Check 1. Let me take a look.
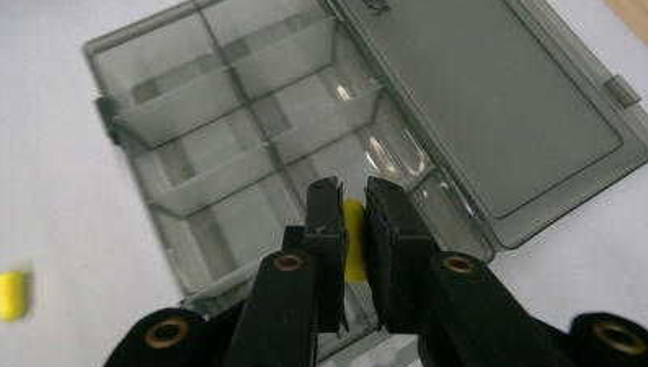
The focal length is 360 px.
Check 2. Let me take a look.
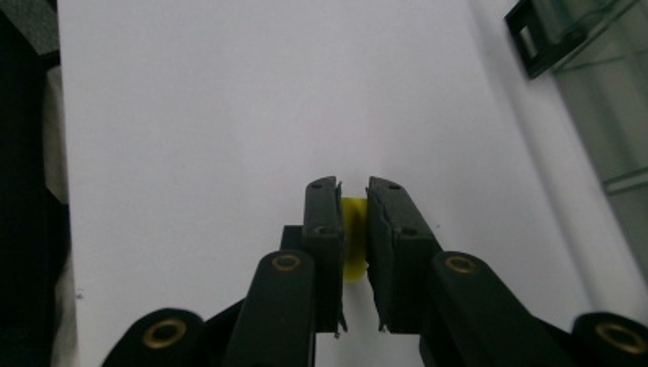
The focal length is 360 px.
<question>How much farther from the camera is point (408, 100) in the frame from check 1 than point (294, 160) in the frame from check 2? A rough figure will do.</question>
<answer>8cm</answer>
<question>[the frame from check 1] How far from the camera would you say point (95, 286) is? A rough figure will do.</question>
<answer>19cm</answer>
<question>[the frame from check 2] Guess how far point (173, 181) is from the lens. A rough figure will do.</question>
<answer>13cm</answer>
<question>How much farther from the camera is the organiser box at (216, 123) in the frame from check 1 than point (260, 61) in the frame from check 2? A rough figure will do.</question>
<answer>7cm</answer>
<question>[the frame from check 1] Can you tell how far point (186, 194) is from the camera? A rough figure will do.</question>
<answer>17cm</answer>
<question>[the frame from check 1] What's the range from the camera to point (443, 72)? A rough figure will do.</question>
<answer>23cm</answer>
